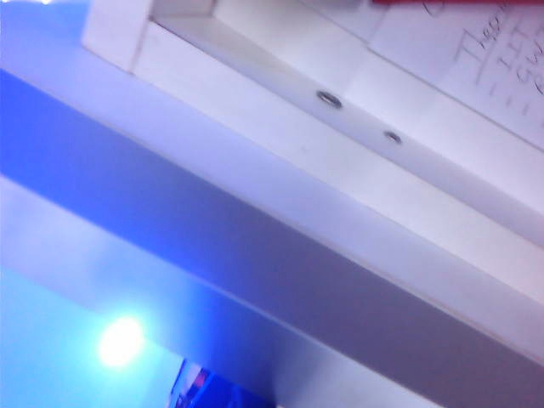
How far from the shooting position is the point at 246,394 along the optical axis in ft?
0.258

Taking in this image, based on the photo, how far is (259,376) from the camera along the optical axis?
76mm

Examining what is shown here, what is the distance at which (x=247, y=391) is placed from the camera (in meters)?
0.079

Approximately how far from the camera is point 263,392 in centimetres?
7.7
